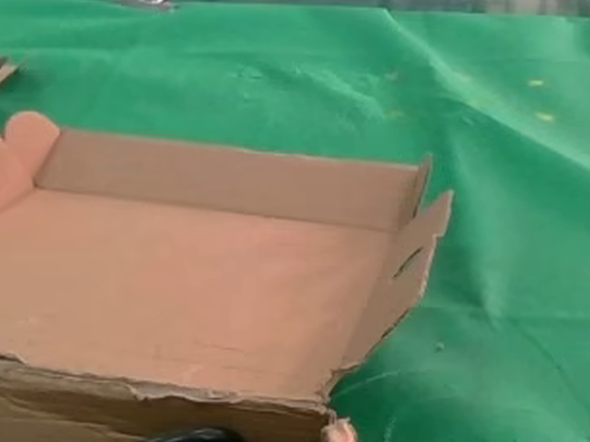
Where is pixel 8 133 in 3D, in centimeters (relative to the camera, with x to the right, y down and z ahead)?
(-17.2, -5.3, 46.1)

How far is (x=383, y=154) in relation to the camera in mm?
492

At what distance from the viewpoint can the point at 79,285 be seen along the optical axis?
0.362 m

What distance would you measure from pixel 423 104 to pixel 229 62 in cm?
17.3

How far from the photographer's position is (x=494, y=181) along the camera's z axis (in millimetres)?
461

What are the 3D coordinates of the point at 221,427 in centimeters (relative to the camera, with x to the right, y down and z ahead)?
(-2.6, 7.4, 27.6)

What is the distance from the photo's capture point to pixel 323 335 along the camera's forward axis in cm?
32.8

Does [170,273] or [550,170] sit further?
[550,170]

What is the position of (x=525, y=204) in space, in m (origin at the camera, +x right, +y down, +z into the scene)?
(0.137, -0.010, 0.439)

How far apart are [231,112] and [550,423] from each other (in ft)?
1.069

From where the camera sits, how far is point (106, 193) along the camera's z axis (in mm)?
460

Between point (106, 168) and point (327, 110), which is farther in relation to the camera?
point (327, 110)

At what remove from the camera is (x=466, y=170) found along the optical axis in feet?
1.549

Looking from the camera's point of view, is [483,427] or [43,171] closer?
[483,427]

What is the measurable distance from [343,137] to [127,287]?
0.681 ft

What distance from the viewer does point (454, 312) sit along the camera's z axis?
1.207 ft

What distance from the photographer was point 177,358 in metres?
0.307

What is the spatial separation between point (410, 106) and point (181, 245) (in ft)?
0.735

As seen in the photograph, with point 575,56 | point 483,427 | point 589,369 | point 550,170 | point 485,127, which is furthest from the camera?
point 575,56

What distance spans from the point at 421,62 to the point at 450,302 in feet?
0.947

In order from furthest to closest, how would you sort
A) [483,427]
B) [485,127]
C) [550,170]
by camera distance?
[485,127] → [550,170] → [483,427]

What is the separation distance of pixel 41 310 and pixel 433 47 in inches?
16.50

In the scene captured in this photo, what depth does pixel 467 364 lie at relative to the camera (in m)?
0.340
